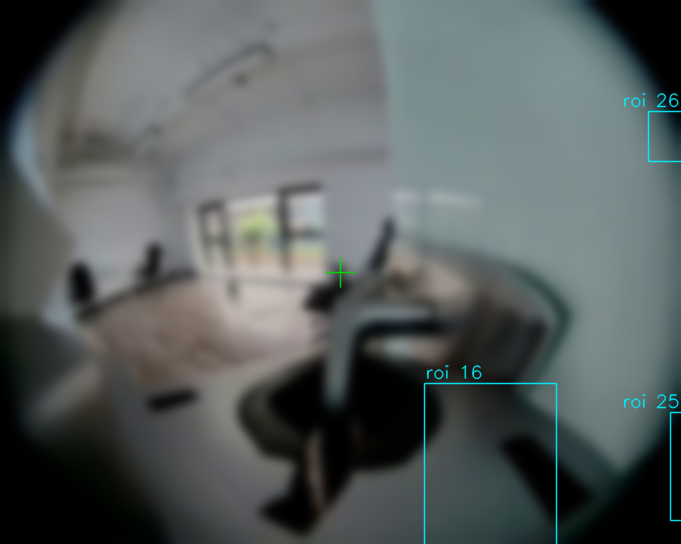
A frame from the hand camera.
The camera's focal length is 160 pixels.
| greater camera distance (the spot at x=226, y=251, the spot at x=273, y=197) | The spot at x=226, y=251. |
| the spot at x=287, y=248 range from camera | 323cm. |
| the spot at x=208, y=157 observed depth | 255cm. |
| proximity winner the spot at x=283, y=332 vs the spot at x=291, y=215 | The spot at x=283, y=332. |
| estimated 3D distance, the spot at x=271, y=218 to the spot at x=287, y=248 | 72cm. |
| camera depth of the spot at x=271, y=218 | 312cm. |
